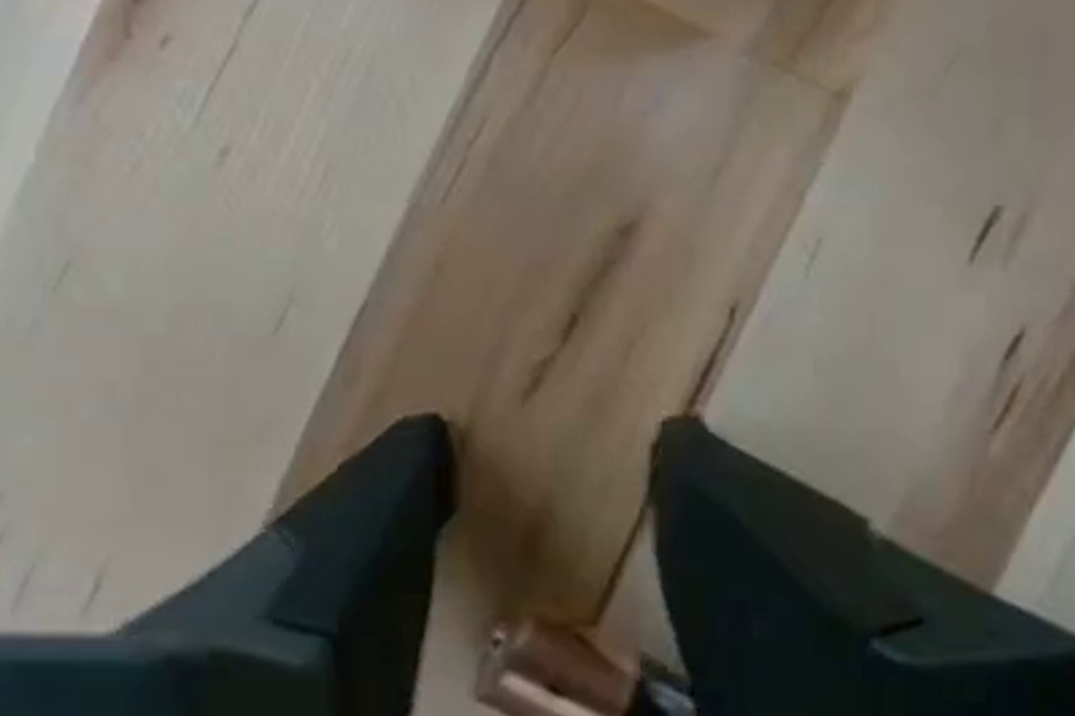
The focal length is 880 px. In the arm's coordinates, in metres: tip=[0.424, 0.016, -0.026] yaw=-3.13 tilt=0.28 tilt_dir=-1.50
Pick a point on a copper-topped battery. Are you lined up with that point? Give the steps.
Copper-topped battery: pixel (546, 687)
Spot straight below the gripper: (553, 461)
Error right in the picture ≈ -0.002 m
Error up in the picture ≈ -0.020 m
Picture right, in the arm's axes = (cos(yaw), sin(yaw)) = (cos(-3.13), sin(-3.13)) = (-1.000, -0.012)
Picture up, in the arm's axes = (-sin(yaw), cos(yaw)) = (0.012, -1.000)
Move = error right × picture right + error up × picture up = -0.002 × (-1.000, -0.012) + (-0.020) × (0.012, -1.000) = (0.002, 0.020) m
New position = tip + move = (0.424, 0.016) + (0.002, 0.020) = (0.426, 0.036) m
Length of the move = √(0.002² + 0.020²) = 0.02010 m
Lined up (within 0.02 m)? 0.02010 ≥ 0.02, so no
